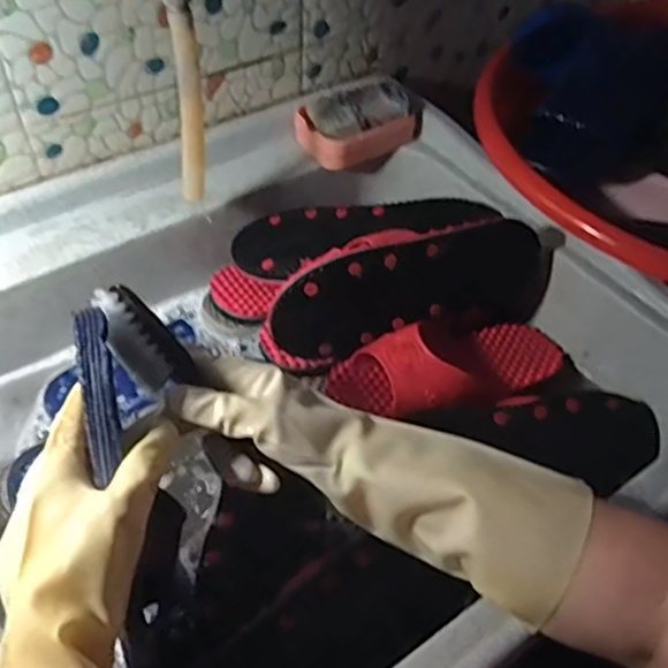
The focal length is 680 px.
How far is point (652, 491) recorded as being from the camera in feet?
1.569

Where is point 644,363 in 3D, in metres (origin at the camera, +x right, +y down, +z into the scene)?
(0.282, 0.027, 0.615)

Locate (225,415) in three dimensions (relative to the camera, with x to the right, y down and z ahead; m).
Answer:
(-0.068, 0.051, 0.424)

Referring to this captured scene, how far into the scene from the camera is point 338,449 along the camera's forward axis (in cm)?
43.3

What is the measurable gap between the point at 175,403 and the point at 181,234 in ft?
0.929

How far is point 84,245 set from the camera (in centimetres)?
63.2

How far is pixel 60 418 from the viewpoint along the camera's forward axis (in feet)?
1.389

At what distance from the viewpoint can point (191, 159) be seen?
605 millimetres

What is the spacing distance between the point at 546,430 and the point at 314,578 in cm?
24.4

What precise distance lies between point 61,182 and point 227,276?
0.181 meters

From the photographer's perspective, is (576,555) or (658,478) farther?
(658,478)

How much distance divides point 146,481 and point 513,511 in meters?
0.211

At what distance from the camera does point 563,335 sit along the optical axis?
681 millimetres

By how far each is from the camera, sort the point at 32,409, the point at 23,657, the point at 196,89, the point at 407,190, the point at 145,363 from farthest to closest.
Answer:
the point at 407,190 → the point at 32,409 → the point at 196,89 → the point at 145,363 → the point at 23,657

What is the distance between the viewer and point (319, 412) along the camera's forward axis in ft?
1.428

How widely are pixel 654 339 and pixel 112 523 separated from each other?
47.5cm

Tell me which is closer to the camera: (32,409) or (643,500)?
(643,500)

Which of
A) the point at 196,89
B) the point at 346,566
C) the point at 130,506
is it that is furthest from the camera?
the point at 196,89

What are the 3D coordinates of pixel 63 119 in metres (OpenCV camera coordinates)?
(-0.248, -0.198, 0.622)

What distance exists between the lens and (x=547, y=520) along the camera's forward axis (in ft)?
1.266

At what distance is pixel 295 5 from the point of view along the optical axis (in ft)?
2.255

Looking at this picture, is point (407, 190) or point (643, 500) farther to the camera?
point (407, 190)

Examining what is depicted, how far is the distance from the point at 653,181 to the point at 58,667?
0.682m
